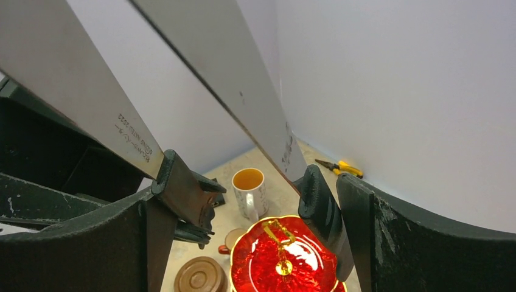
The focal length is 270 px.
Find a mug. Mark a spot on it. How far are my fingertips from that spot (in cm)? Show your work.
Where the fingertips would meet: at (260, 177), depth: about 15.0 cm
Mug: at (247, 179), depth: about 74.2 cm
Ahead = object depth - fingertip depth = 74.2 - 15.0 = 59.2 cm
Right of the fingertips: about -4.1 cm
Down from the fingertips: about 6.7 cm
Straight-line distance = sqrt(ahead^2 + right^2 + down^2) = sqrt(59.2^2 + (-4.1)^2 + 6.7^2) = 59.7 cm
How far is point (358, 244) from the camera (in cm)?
11.9
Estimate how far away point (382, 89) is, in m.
0.665
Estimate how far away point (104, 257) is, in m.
0.076
